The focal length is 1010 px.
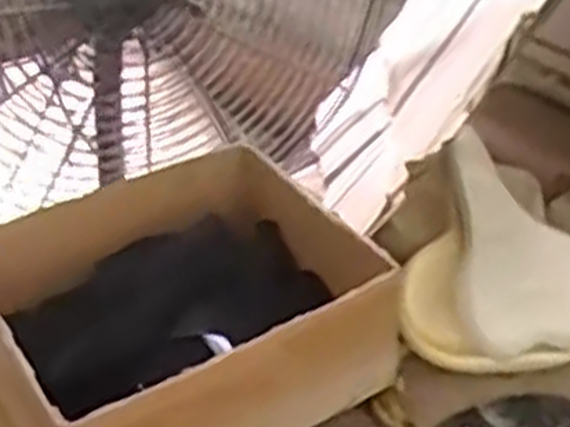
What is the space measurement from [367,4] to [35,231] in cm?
58.2

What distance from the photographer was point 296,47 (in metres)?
1.284

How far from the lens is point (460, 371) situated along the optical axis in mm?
972

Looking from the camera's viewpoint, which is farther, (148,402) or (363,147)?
(363,147)

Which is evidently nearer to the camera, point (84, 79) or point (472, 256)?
point (472, 256)

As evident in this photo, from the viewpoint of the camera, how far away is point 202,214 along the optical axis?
3.387 ft

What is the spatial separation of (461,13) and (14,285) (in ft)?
1.905

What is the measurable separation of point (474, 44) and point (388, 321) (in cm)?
38.3

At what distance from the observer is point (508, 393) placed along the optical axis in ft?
3.243

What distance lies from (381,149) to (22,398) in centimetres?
53.3

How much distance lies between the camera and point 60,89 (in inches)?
47.46

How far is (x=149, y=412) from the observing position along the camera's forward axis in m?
0.769

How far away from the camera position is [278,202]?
40.68 inches

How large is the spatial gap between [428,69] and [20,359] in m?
0.603

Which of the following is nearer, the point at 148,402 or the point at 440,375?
the point at 148,402

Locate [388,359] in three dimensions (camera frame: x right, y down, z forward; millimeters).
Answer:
(94, 132, 907)

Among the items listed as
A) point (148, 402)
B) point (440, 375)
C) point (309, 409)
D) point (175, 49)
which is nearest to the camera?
point (148, 402)

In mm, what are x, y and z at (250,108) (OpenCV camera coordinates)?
(-46, -138, 1332)

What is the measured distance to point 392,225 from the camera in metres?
1.040

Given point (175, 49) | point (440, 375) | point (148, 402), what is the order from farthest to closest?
point (175, 49) > point (440, 375) > point (148, 402)

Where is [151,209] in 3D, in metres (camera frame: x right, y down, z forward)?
(-0.135, -0.004, 1.013)

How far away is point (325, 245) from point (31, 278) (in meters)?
0.296

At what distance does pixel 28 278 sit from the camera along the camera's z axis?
38.56 inches
